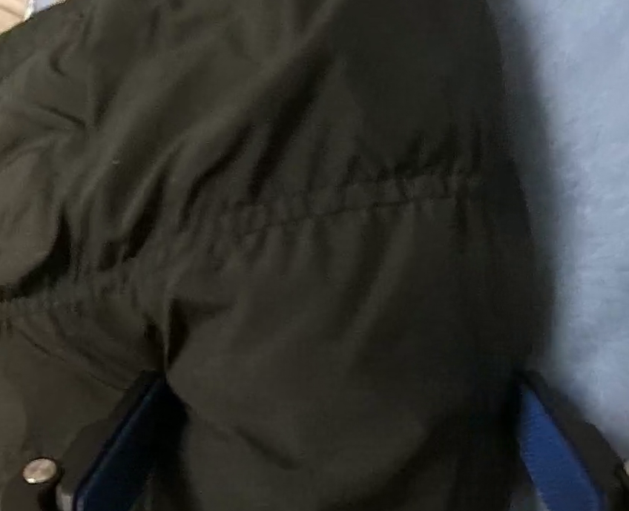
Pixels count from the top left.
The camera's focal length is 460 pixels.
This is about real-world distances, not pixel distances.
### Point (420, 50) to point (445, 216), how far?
0.040 meters

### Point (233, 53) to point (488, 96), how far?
0.065 meters

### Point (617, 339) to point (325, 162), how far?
0.094 meters

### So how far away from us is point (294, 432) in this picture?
0.087 meters

